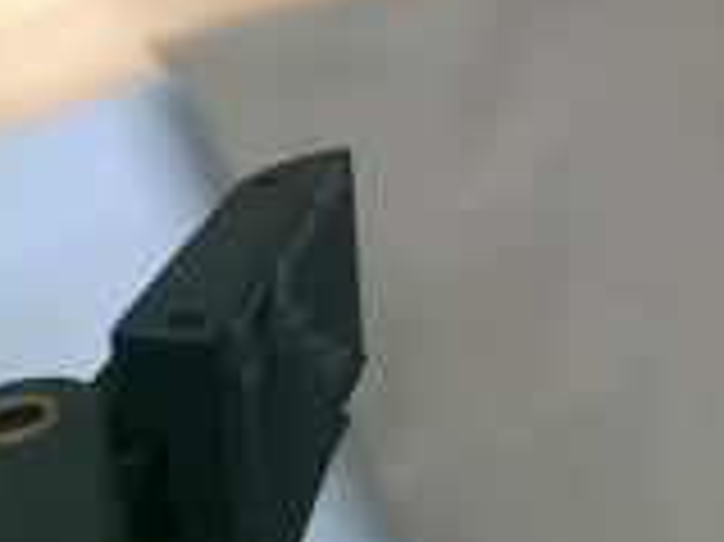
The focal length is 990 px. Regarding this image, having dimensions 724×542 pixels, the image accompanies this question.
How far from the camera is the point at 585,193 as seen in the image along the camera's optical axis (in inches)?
8.42

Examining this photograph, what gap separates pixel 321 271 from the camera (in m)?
0.091

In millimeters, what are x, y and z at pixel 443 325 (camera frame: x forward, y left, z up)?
(196, -17, -11)

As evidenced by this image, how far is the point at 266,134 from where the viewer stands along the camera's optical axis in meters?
0.220

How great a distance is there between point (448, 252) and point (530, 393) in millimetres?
34

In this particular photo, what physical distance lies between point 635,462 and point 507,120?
8.3 cm

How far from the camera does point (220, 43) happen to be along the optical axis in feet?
0.781

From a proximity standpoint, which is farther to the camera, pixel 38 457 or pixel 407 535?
pixel 407 535

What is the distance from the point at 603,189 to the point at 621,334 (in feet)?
0.119

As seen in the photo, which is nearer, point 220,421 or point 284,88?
point 220,421

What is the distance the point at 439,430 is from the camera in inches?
7.28

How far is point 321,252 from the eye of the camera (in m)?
0.091

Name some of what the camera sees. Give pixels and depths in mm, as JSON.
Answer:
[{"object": "cloth", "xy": [680, 298], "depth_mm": 202}]

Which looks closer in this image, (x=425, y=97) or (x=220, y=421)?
(x=220, y=421)

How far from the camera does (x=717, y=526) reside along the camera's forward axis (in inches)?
6.98

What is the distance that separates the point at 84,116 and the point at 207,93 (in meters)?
0.026

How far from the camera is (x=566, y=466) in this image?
18.2cm

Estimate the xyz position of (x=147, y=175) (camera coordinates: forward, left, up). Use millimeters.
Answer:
(218, 43, 20)
